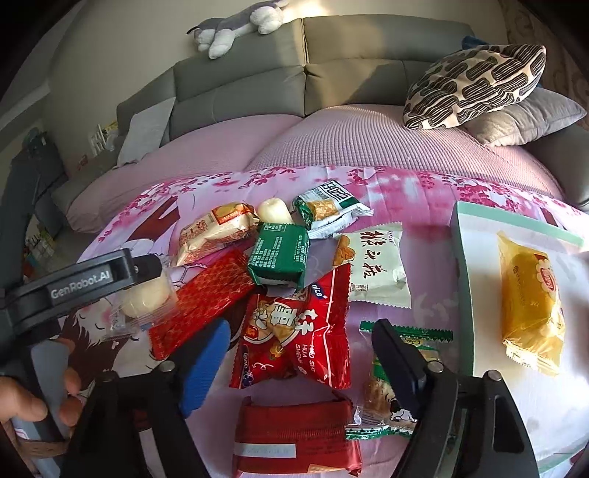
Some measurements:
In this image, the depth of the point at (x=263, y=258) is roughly 0.163 metres.
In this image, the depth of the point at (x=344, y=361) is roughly 0.101 metres.
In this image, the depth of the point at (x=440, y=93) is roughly 0.298 metres.
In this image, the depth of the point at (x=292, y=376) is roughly 0.131 metres.
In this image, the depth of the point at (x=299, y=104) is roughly 0.760 metres.
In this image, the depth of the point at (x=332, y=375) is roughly 0.097 metres.
